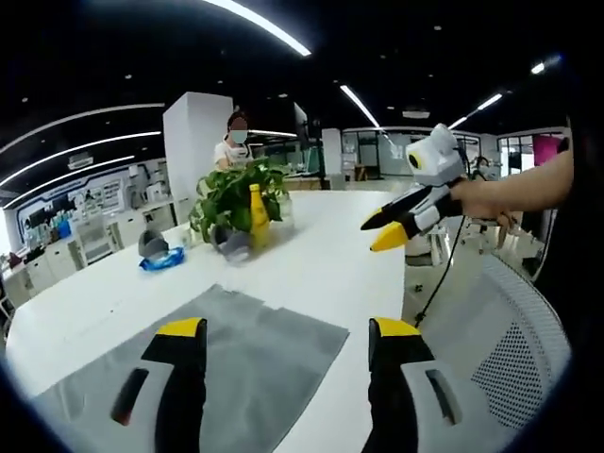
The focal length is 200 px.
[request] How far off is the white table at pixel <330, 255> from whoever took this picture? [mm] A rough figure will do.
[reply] Approximately 567 mm
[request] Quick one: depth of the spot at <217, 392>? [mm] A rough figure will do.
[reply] Approximately 190 mm
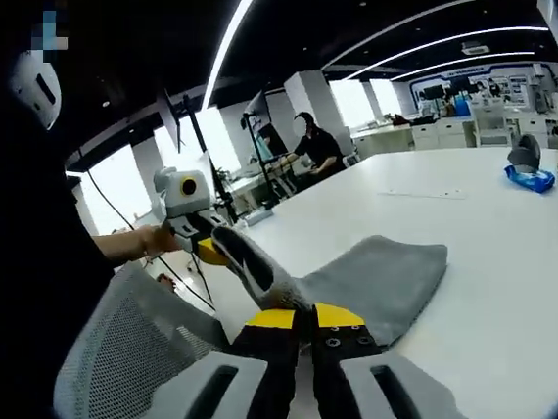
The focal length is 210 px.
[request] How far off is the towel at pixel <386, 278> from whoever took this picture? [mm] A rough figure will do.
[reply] Approximately 260 mm
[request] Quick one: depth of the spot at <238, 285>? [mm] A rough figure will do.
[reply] Approximately 442 mm
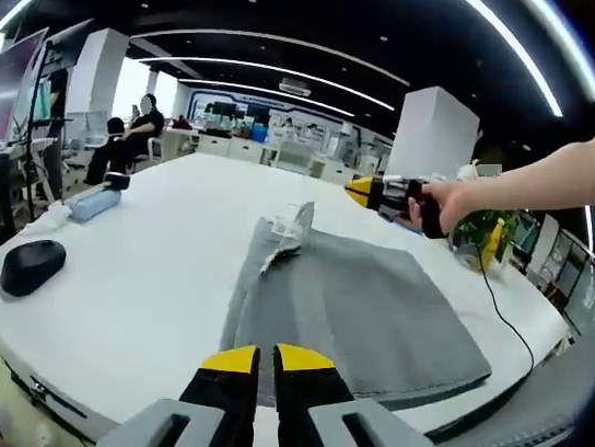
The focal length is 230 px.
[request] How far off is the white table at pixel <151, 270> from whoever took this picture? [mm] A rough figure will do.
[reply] Approximately 225 mm
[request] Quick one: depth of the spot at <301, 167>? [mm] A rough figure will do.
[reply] Approximately 2907 mm
